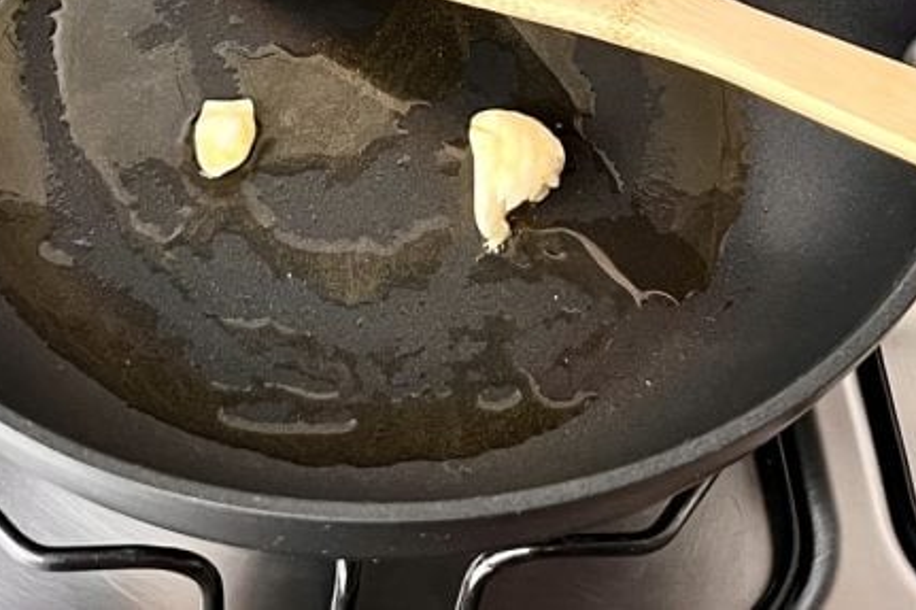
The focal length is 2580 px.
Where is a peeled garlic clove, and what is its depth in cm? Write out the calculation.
Location: (509, 168)
Endpoints: (489, 249), (523, 113)
Apparent size = √((523 - 489)² + (249 - 113)²) = 140 px
Real size ≈ 3.3 cm
Depth = focal length × real size / apparent size = 2580 × 3.3 / 140 = 60.8 cm
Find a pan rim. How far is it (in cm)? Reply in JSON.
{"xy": [275, 504], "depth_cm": 48.2}
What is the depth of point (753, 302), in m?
0.587
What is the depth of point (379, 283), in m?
0.591
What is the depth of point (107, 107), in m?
0.617
